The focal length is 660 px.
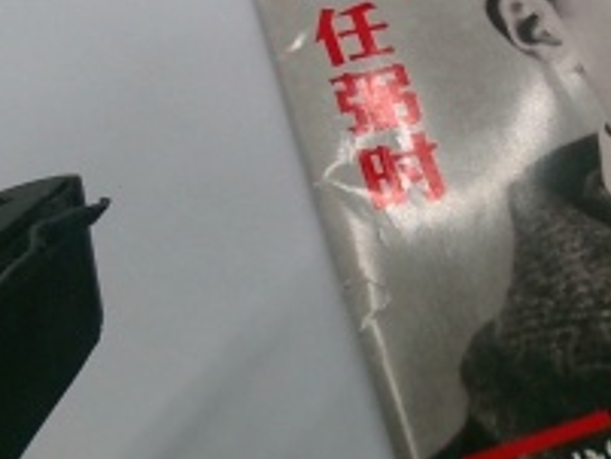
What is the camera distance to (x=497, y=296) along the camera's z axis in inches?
5.33

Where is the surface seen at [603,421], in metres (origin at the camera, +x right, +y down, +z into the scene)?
(0.058, 0.037, 0.123)

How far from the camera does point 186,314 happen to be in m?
0.143

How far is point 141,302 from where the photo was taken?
0.145 m

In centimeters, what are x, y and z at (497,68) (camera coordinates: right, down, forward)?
(4.7, -4.0, 15.8)

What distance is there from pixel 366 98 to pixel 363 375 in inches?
2.59

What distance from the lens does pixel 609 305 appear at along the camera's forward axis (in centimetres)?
13.1

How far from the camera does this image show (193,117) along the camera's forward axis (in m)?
0.162

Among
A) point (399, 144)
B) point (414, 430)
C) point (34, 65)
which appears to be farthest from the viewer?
point (34, 65)

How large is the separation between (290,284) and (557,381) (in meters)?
0.058

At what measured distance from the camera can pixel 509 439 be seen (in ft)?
0.407

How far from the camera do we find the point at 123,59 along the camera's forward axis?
0.171 metres

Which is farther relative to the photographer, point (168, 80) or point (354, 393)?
point (168, 80)

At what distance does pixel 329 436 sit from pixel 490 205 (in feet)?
0.197

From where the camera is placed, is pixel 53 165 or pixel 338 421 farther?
pixel 53 165

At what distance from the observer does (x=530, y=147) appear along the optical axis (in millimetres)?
148

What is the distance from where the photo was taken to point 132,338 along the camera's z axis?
142 millimetres

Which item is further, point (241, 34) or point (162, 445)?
point (241, 34)

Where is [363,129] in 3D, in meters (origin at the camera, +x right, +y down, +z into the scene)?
(0.014, -0.024, 0.155)

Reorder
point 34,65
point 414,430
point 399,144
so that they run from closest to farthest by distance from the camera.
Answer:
point 414,430, point 399,144, point 34,65

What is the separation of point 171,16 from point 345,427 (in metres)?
0.112

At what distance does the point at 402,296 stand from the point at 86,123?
8.7cm
